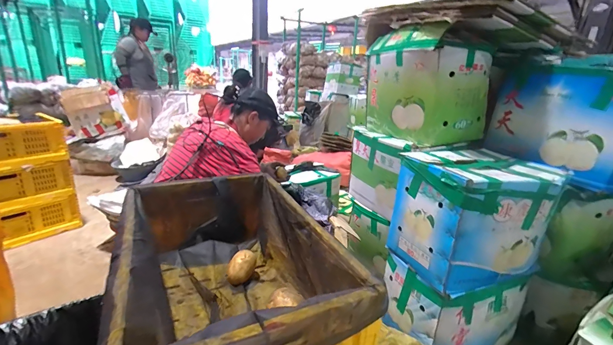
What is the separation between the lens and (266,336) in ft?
1.315

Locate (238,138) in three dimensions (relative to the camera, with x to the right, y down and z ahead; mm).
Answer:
(-272, -138, 1239)

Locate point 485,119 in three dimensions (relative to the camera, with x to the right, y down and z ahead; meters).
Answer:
(0.754, -0.222, 1.295)

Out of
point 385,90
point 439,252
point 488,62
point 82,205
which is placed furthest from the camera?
point 82,205

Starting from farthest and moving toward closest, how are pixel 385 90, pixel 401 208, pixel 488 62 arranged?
pixel 385 90 > pixel 488 62 > pixel 401 208

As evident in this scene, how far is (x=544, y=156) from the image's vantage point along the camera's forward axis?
1.109 meters

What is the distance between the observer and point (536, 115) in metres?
1.107

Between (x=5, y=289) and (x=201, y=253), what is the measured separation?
729 mm

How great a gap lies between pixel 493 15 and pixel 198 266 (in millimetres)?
1201

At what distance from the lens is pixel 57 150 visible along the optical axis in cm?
157.9

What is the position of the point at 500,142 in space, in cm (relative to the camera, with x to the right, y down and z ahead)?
(78.7, -12.0, 124.7)

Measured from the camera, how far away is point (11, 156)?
4.834 feet

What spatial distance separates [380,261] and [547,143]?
2.661 feet

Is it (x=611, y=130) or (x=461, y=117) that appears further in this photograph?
(x=461, y=117)

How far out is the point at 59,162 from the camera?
160.5cm

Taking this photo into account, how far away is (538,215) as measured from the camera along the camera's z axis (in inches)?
35.32

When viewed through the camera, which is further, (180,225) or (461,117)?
(461,117)

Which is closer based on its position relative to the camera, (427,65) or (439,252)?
(439,252)

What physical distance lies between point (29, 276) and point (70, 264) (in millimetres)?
152

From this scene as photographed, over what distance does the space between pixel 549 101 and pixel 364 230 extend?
2.929 feet

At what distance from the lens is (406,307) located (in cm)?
106.2

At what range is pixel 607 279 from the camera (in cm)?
113.4

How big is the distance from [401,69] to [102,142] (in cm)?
233.8
